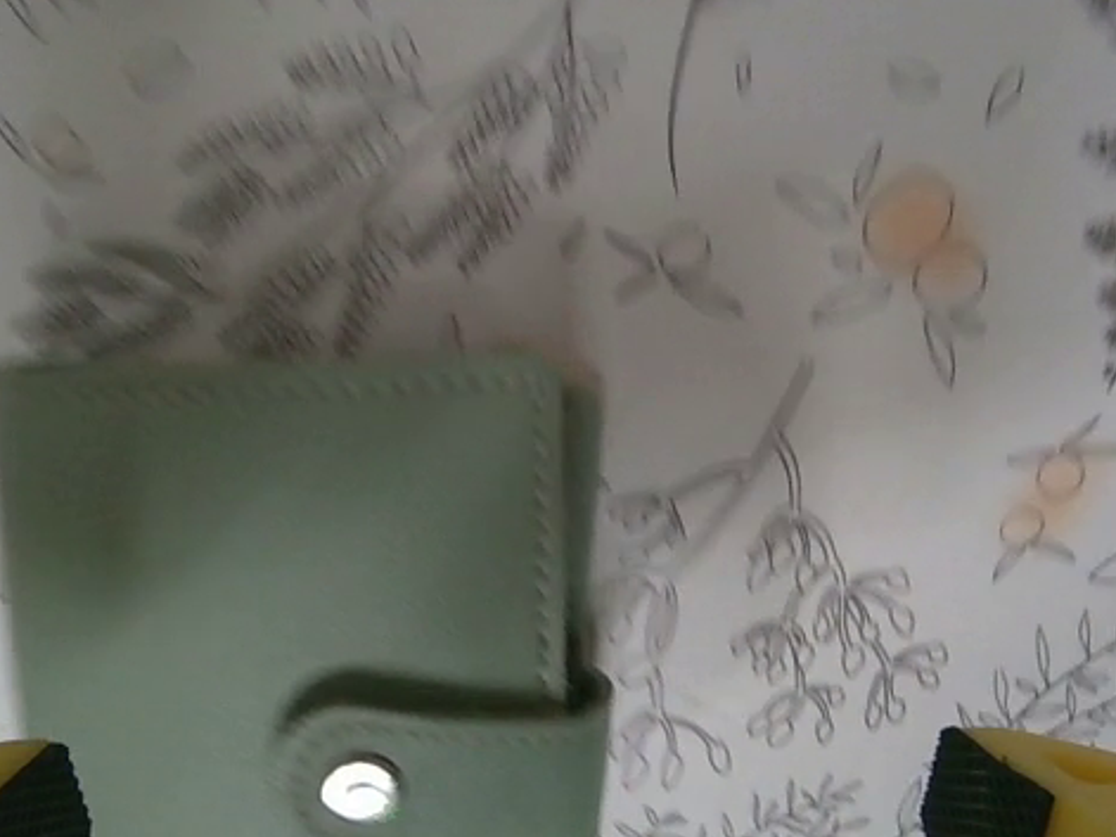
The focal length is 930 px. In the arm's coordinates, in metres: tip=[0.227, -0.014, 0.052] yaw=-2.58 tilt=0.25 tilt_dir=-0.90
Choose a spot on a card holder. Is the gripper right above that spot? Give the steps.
Card holder: at (285, 615)
Going straight down, the gripper lands at: (507, 650)
Error right in the image ≈ -0.030 m
Error up in the image ≈ 0.006 m
Image right, in the arm's axes = (cos(yaw), sin(yaw)) = (cos(-2.58), sin(-2.58)) = (-0.846, -0.533)
Image up, in the arm's axes = (-sin(yaw), cos(yaw)) = (0.533, -0.846)
Move = error right × image right + error up × image up = -0.030 × (-0.846, -0.533) + 0.006 × (0.533, -0.846) = (0.029, 0.011) m
New position = tip + move = (0.227, -0.014) + (0.029, 0.011) = (0.256, -0.003) m
Distance to move = √(0.029² + 0.011²) = 0.031 m
Lined up (within 0.02 m)? 0.031 ≥ 0.02, so no
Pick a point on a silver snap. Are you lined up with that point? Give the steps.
Silver snap: at (358, 790)
Going straight down, the gripper lands at: (507, 650)
Error right in the image ≈ -0.020 m
Error up in the image ≈ -0.018 m
Image right, in the arm's axes = (cos(yaw), sin(yaw)) = (cos(-2.58), sin(-2.58)) = (-0.846, -0.533)
Image up, in the arm's axes = (-sin(yaw), cos(yaw)) = (0.533, -0.846)
Move = error right × image right + error up × image up = -0.020 × (-0.846, -0.533) + (-0.018) × (0.533, -0.846) = (0.007, 0.026) m
New position = tip + move = (0.227, -0.014) + (0.007, 0.026) = (0.234, 0.012) m
Distance to move = √(0.007² + 0.026²) = 0.027 m
Lined up (within 0.02 m)? 0.027 ≥ 0.02, so no
